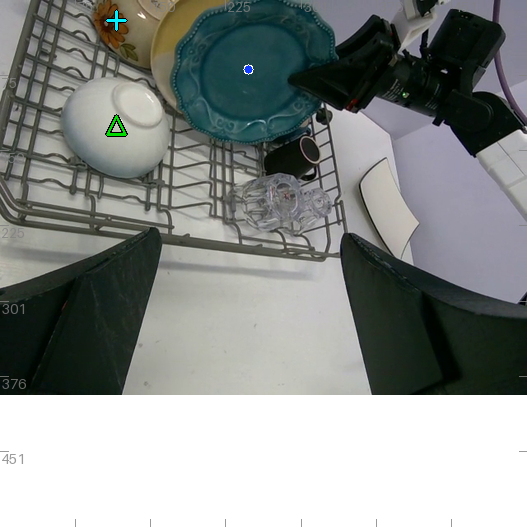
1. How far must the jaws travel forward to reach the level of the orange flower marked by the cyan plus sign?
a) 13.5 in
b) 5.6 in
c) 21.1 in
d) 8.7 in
a
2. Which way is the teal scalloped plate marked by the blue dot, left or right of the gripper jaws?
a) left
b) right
a
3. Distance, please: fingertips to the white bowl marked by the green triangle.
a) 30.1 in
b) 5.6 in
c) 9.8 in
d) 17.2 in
c
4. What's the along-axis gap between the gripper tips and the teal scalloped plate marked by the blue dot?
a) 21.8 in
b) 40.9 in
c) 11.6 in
c
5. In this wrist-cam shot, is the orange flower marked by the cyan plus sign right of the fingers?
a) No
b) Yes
a
